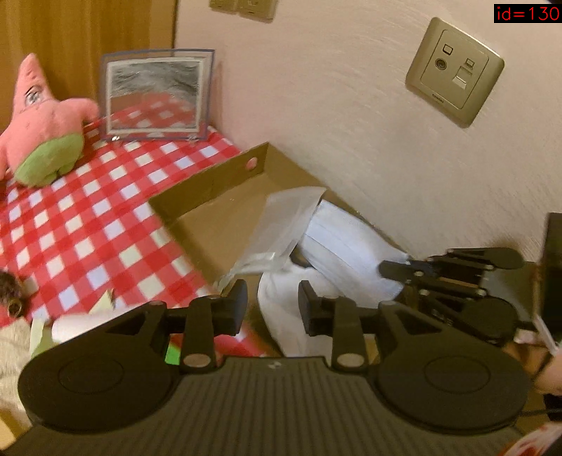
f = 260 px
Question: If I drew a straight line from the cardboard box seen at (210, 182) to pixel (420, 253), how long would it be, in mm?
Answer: approximately 304 millimetres

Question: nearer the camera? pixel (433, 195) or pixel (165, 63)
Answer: pixel (433, 195)

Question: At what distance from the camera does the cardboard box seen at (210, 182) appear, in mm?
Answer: approximately 359 millimetres

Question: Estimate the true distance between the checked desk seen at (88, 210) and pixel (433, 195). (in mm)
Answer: approximately 475 millimetres

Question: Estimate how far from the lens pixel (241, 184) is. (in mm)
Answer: approximately 415 millimetres

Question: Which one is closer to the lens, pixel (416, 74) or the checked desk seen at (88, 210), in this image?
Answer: pixel (416, 74)

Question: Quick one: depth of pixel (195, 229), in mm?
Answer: approximately 350 millimetres

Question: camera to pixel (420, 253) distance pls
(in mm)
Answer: approximately 308 millimetres

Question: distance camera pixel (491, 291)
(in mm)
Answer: approximately 146 millimetres

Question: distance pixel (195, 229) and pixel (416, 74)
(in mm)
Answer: approximately 331 millimetres

